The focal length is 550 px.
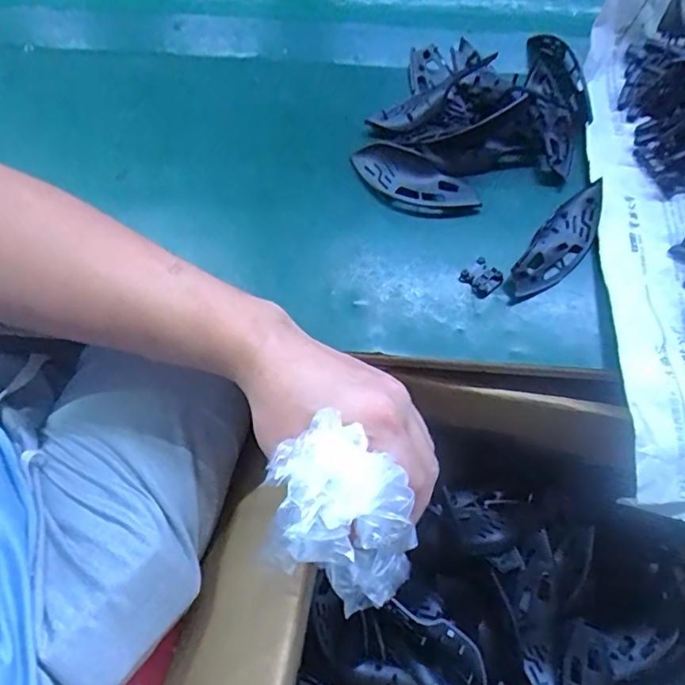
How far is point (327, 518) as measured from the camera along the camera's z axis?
0.276 meters

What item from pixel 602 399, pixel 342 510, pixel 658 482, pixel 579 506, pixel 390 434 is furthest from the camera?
pixel 579 506

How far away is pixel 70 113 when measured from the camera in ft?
1.585

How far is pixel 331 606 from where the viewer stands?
436 millimetres

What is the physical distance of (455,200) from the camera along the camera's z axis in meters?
0.413

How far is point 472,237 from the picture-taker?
403 mm

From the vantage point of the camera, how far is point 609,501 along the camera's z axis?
48.4 cm

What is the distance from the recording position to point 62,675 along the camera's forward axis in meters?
0.346

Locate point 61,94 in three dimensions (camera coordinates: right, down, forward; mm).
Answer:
(-251, -222, 490)

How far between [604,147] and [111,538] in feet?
1.589

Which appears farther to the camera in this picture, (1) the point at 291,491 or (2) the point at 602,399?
(2) the point at 602,399

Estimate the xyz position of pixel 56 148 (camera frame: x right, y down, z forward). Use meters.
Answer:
(-0.241, -0.163, 0.461)

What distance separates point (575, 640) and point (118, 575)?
0.336m

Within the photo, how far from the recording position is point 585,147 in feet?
1.474

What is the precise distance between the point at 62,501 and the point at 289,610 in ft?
0.604

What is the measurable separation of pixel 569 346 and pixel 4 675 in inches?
16.17

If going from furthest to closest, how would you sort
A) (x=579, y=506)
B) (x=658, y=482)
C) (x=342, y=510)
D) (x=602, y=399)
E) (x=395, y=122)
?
(x=579, y=506), (x=395, y=122), (x=602, y=399), (x=658, y=482), (x=342, y=510)

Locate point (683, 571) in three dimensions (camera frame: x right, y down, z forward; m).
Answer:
(0.293, 0.196, 0.469)

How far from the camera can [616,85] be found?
0.490 meters

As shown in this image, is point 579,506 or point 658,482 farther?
point 579,506

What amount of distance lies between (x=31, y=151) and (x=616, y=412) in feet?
1.661
